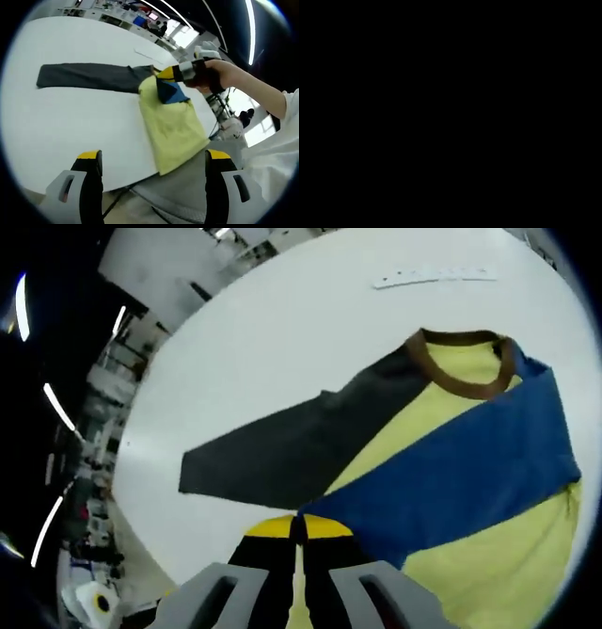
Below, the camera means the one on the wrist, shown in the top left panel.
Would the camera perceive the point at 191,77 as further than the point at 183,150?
No

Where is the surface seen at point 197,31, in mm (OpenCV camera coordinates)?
(2528, -4450, 3884)

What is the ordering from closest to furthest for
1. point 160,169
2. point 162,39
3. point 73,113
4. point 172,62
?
point 73,113 → point 160,169 → point 172,62 → point 162,39

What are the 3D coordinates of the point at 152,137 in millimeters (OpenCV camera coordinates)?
(-2, 67, 228)

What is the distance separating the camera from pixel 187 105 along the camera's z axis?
467mm

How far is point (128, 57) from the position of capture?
417mm

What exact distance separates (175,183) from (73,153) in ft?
0.771

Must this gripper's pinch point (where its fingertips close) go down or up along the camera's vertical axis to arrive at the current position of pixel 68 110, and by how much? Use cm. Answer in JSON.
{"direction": "up", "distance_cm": 4.8}

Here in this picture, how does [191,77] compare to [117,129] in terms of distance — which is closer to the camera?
[117,129]

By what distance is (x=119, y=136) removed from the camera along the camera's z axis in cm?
19.0

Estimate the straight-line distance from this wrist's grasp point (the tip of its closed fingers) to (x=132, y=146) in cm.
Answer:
8.6

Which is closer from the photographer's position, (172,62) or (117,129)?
(117,129)

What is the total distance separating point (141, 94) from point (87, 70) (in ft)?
0.595

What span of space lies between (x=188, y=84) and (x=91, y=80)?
10.17 inches

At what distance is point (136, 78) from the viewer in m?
0.337

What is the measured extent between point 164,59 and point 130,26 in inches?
72.68

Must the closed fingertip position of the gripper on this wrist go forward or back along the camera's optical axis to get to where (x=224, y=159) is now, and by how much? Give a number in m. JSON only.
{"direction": "back", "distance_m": 0.056}

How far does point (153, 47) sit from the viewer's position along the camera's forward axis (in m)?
0.850

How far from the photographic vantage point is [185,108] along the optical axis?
43.2 cm

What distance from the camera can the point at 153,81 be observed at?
40.2 cm

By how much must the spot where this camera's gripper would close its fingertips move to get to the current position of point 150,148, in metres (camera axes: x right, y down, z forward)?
(-0.005, 0.039, 0.095)

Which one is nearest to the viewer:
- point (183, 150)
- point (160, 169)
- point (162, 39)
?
point (160, 169)

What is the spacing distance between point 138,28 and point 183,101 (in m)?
2.299

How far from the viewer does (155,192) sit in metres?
0.152

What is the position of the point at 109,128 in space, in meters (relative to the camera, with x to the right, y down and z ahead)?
(-0.090, 0.038, 0.185)

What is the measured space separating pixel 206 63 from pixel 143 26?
257.1 cm

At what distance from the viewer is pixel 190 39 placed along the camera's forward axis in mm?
4293
